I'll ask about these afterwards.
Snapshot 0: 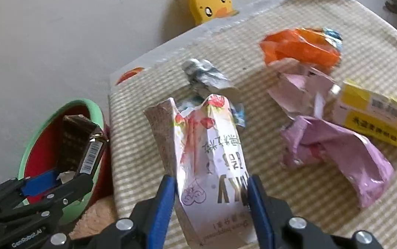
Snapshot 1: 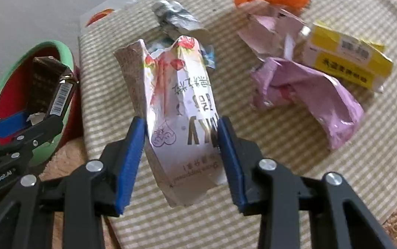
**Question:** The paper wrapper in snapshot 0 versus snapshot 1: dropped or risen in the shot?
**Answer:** dropped

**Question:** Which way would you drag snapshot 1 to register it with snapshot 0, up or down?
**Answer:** down

